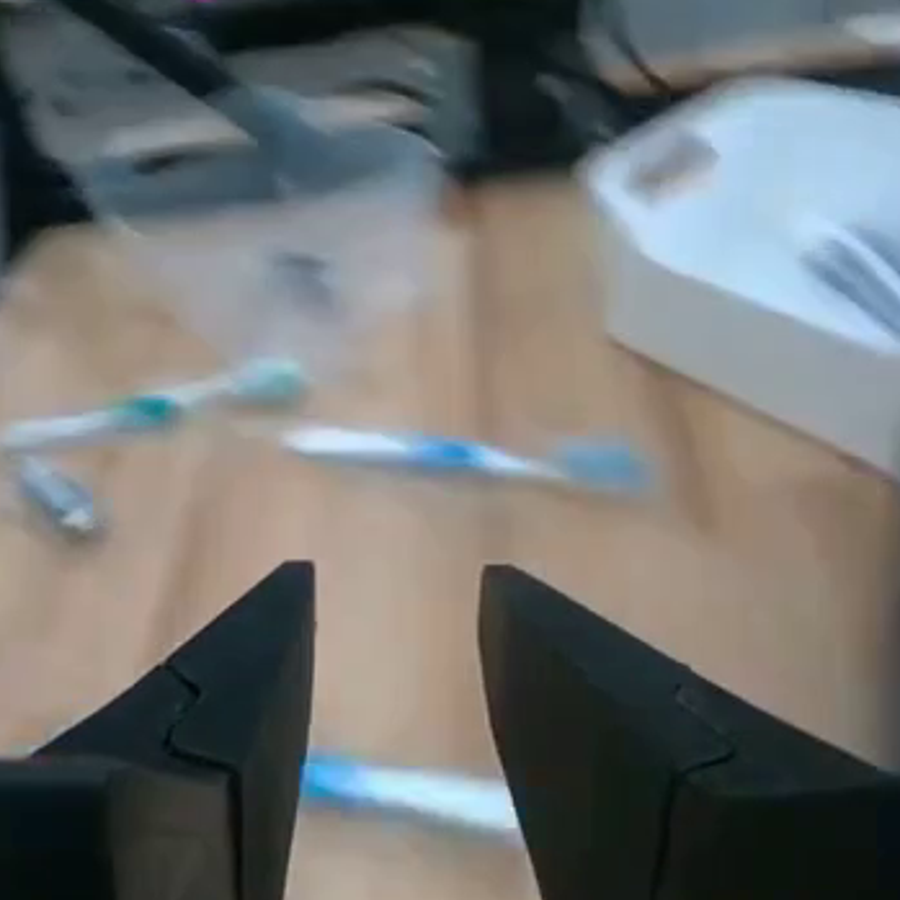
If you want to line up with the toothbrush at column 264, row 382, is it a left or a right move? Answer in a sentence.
Relative to the gripper, the toothbrush at column 264, row 382 is on the left.

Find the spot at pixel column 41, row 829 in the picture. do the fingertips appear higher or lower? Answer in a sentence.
In the picture, the fingertips appear higher than the spot at pixel column 41, row 829.

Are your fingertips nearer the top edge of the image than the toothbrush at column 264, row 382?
No.

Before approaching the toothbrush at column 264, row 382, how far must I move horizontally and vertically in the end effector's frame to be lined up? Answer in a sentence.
The gripper should go 46 mm to the left and 61 mm down.

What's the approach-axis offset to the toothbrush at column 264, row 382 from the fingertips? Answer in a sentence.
The remaining forward travel before the fingers are even with the toothbrush at column 264, row 382 is 313 mm.

